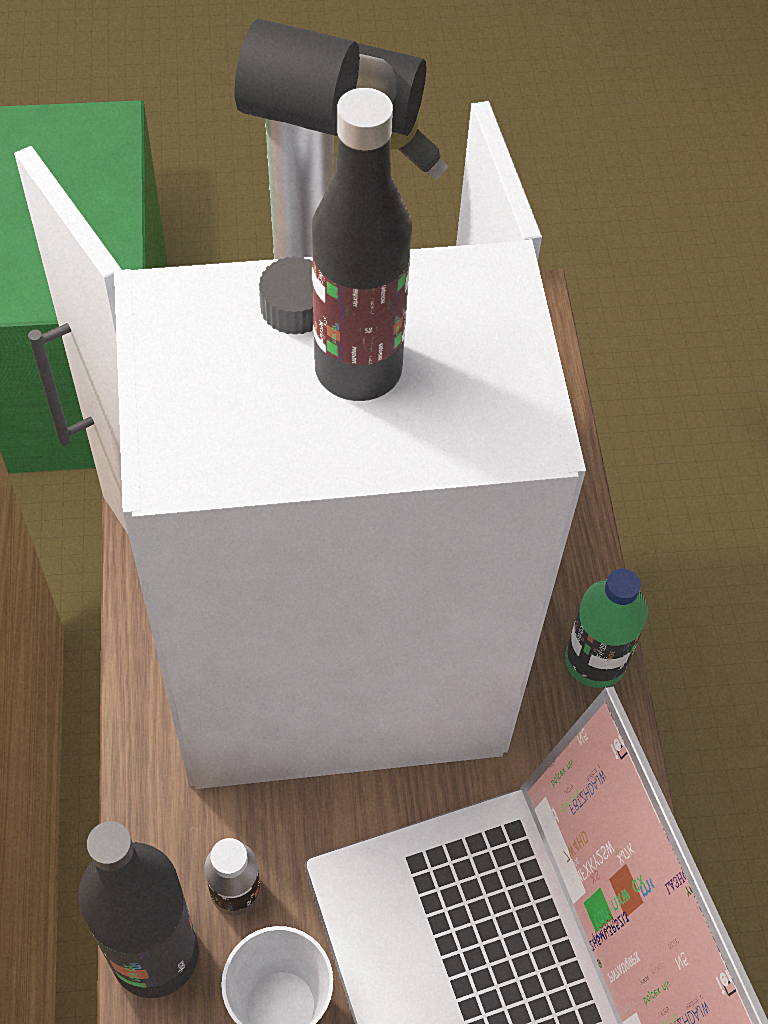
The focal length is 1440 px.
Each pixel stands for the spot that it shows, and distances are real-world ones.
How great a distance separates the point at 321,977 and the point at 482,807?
0.222 metres

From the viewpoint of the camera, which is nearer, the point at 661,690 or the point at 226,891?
the point at 226,891

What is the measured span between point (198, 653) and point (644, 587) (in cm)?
145.3

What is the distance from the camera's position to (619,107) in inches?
118.58

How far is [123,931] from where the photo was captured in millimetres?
1064

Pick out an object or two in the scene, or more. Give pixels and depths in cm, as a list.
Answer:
- bottle (361,257): 83.9 cm

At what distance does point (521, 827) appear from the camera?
4.280 feet

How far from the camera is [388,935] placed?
4.106 ft

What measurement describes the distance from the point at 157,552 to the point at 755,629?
5.364 ft

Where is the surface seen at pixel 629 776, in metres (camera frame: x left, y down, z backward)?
(-0.198, 0.213, -1.157)

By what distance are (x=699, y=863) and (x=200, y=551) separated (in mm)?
1450

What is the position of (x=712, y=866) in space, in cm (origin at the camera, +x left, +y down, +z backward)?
(-49.7, 53.7, -217.4)

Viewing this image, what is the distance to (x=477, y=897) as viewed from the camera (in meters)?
1.271

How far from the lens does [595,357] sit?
105.07 inches

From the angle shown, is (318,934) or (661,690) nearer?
(318,934)

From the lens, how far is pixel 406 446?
942 millimetres

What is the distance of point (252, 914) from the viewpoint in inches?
49.97

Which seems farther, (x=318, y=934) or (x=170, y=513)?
(x=318, y=934)
